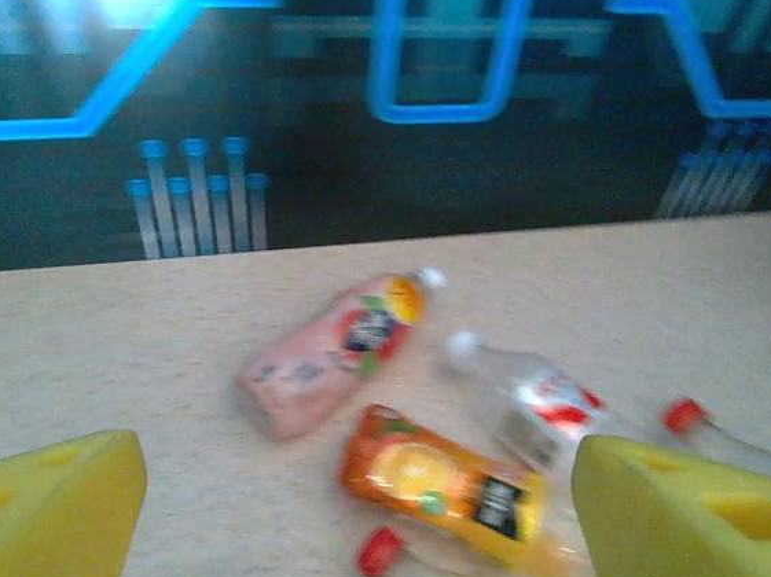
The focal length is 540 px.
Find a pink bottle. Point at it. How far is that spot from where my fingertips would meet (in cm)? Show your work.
Where the fingertips would meet: pixel (356, 462), depth ~ 9.3 cm
Pink bottle: pixel (323, 356), depth ~ 40.4 cm
Forward = object depth - fingertip depth = 40.4 - 9.3 = 31.1 cm
Right of the fingertips ~ -2.0 cm
Down from the fingertips ~ 3.4 cm
Total distance = sqrt(forward**2 + right**2 + down**2) = sqrt(31.1**2 + (-2.0)**2 + 3.4**2) = 31.3 cm
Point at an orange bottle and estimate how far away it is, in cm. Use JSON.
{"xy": [439, 474], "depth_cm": 33.0}
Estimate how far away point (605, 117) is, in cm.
55.9
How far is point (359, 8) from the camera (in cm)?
44.3
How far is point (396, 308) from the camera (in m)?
0.44
